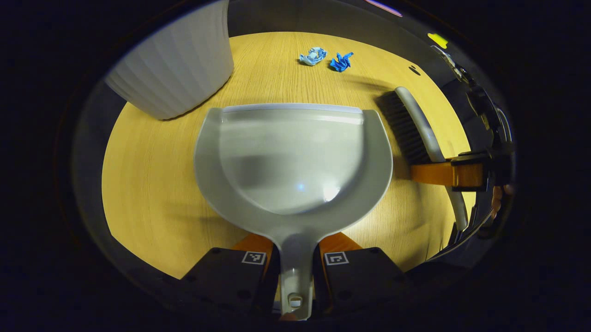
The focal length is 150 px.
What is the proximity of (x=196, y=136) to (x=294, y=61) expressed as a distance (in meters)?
0.240

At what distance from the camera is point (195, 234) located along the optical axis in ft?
0.463

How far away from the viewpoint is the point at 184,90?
0.405ft

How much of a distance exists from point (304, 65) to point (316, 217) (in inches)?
11.30

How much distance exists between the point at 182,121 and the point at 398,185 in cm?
34.6

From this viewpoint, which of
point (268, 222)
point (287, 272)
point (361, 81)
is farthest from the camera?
point (361, 81)

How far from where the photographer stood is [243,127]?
0.165 metres

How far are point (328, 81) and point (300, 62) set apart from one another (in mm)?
84

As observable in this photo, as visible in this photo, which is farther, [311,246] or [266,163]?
[266,163]

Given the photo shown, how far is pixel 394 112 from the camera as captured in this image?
0.617 feet

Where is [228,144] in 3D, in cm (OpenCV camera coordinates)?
(-8.0, -3.3, 16.1)

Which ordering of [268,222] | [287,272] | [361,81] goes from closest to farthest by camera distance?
[287,272], [268,222], [361,81]

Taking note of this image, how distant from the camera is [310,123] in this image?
0.545ft

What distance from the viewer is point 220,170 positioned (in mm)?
151

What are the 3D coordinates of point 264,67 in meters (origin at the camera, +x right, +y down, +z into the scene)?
(-0.057, -0.216, 0.209)

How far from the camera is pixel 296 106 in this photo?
15.8cm

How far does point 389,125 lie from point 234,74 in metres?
0.288

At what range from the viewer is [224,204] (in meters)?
0.123

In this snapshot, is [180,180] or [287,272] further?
[180,180]

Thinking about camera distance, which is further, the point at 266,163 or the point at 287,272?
the point at 266,163

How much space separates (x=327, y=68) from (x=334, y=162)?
21.7 centimetres

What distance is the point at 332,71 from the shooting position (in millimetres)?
215

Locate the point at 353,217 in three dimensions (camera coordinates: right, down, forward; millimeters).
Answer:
(52, 49, 117)
